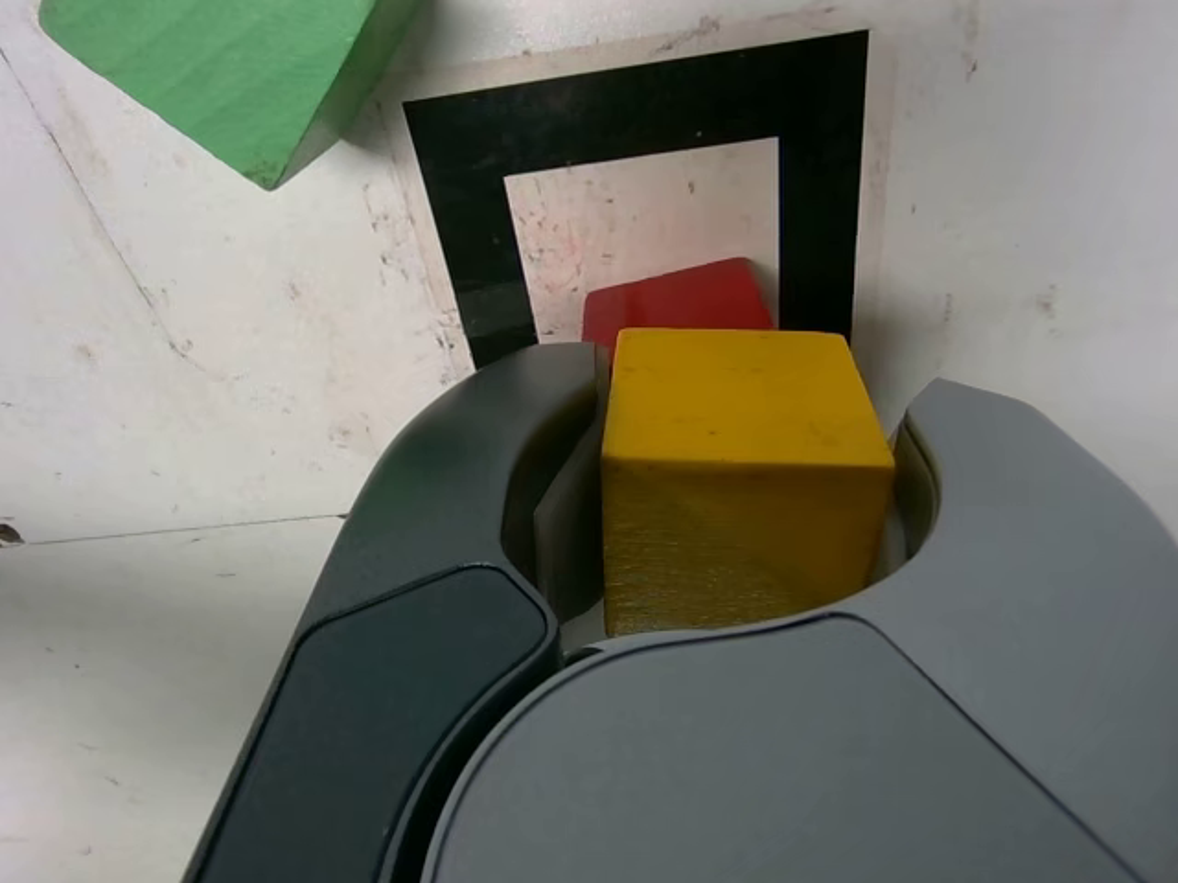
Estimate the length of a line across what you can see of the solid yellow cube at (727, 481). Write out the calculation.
True span ≈ 3.7 cm
Edges: (602, 481), (891, 481)
Span in pixels = 891 − 602 = 289 px
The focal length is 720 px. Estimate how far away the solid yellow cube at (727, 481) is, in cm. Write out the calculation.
Depth = focal length × true span ÷ span in pixels = 720 × 3.7 ÷ 289 = 9.2 cm
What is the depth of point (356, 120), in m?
0.150
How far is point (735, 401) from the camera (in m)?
0.104
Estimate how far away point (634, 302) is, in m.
0.163
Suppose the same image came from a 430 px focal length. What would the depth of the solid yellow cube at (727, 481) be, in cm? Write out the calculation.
Depth = focal length × true span ÷ span in pixels = 430 × 3.7 ÷ 289 = 5.5 cm
